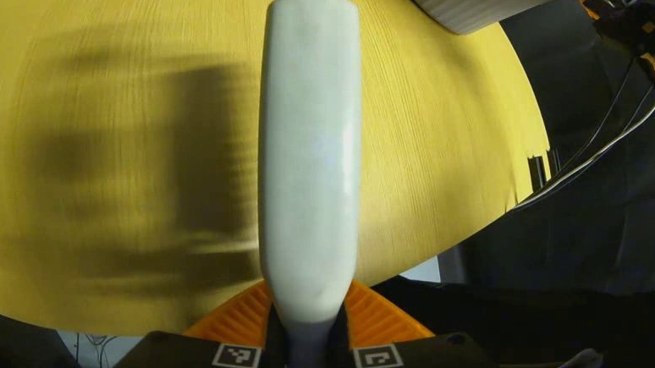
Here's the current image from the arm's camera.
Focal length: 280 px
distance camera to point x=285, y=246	8.6 cm
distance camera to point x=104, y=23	10.2 cm
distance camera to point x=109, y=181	11.3 cm
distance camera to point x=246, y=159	15.4 cm
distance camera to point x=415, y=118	23.1 cm
